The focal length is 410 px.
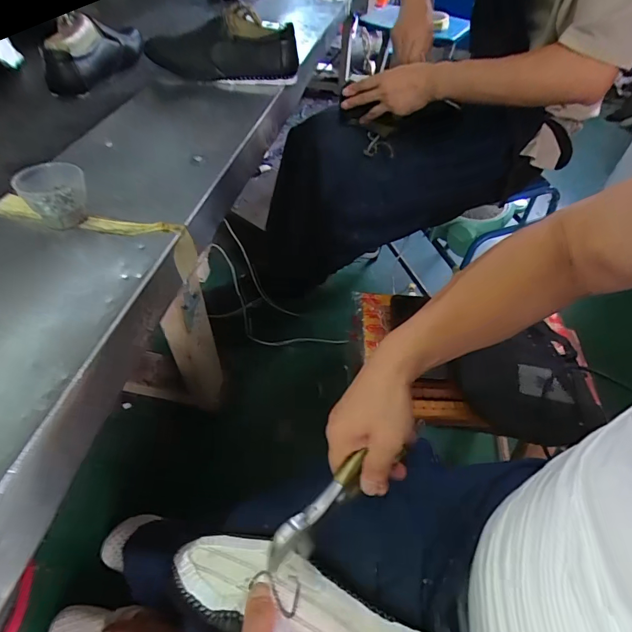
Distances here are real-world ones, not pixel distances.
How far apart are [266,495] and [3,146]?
0.873 m

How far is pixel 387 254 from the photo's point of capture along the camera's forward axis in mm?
1303

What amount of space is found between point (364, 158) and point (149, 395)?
748 millimetres

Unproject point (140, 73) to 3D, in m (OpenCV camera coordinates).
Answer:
(-0.375, -0.522, 0.879)

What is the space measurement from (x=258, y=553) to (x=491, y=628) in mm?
205

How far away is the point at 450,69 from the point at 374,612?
732mm

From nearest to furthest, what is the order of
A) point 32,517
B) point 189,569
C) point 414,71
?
point 32,517 → point 189,569 → point 414,71

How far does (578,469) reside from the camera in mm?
284

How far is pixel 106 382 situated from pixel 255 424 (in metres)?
0.702

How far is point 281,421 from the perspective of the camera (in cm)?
103.4

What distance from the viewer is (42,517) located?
30.0 cm

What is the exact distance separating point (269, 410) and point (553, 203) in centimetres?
84.1

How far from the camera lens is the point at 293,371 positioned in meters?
1.074

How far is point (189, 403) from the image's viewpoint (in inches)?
39.70

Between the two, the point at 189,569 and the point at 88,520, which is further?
the point at 88,520

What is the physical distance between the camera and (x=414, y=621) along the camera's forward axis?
0.365m

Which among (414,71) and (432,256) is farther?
(432,256)

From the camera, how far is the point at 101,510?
926 millimetres

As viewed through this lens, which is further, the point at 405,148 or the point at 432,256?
the point at 432,256

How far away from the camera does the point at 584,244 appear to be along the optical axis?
332 millimetres

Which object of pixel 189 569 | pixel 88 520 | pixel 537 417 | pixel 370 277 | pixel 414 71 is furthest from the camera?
pixel 370 277

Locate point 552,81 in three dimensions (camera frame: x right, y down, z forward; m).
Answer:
(0.358, -0.354, 0.607)

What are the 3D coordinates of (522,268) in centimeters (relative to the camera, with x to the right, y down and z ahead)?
(19.0, -4.3, 37.3)
